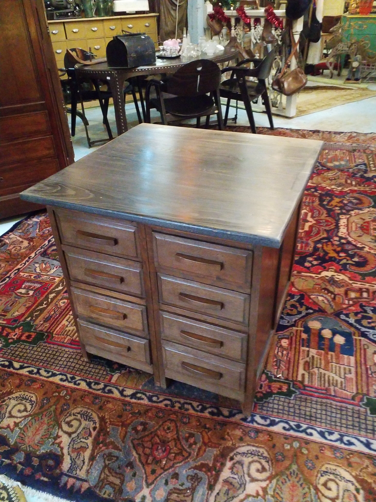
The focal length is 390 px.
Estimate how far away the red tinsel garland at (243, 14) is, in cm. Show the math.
Opposite edges: (238, 6), (248, 24)
Real size ≈ 26.1 cm
Size in the image = sqrt((248 - 238)^2 + (24 - 6)^2) = 21 px
Distance from the camera = focal length * real size / size in the image = 390 * 26.1 / 21 = 484.7 cm
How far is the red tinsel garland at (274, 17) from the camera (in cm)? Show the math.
Opposite edges: (265, 7), (282, 29)
Real size ≈ 33.5 cm
Size in the image = sqrt((282 - 265)^2 + (29 - 7)^2) = 28 px
Distance from the camera = focal length * real size / size in the image = 390 * 33.5 / 28 = 466.6 cm
